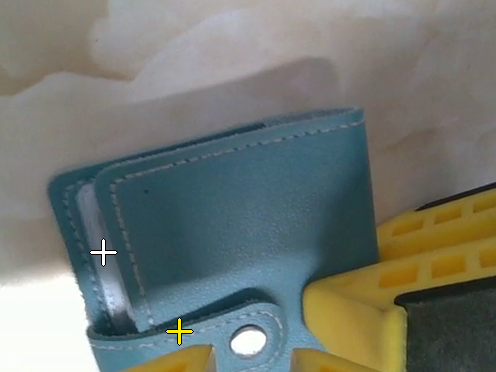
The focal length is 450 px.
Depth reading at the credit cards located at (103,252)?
Around 110 millimetres
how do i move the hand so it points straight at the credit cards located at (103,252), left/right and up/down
37 millimetres to the left / 13 millimetres up
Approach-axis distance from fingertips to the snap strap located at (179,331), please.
Around 17 millimetres
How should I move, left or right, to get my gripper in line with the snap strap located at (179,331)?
Left
